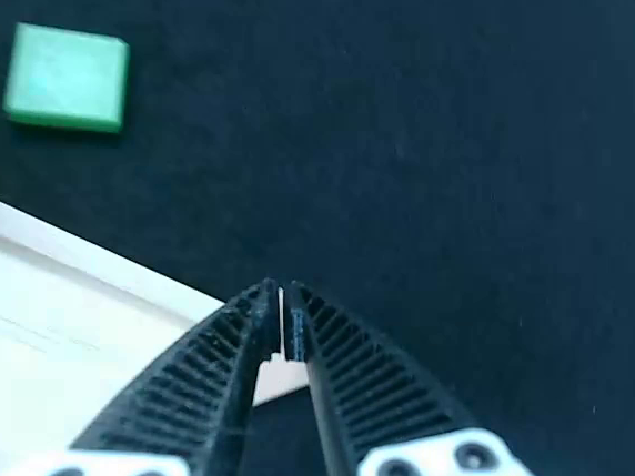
| distance camera to the spot at pixel x=161, y=228 | 0.19m |
| the spot at pixel x=163, y=183 to the spot at pixel x=149, y=72 dist | 0.05m |
| the green square seen at x=66, y=77 range from camera | 0.18m |
| depth reading for the spot at pixel x=400, y=418 | 0.09m |
| the spot at pixel x=497, y=152 camera depth | 0.24m |
| camera depth of the spot at pixel x=149, y=72 | 0.20m |
| the spot at pixel x=532, y=313-the spot at pixel x=163, y=183 closer to camera | The spot at pixel x=163, y=183 |
